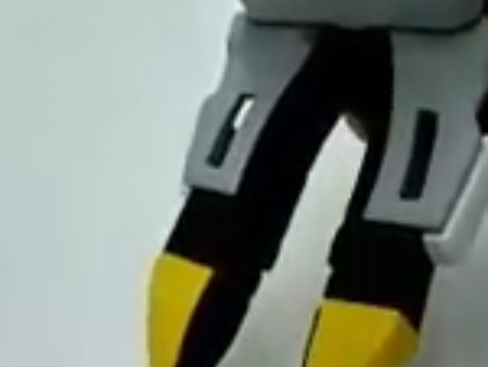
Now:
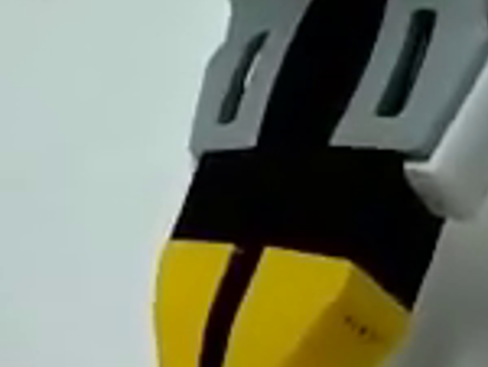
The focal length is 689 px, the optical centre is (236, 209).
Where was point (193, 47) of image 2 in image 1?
[187, 108]
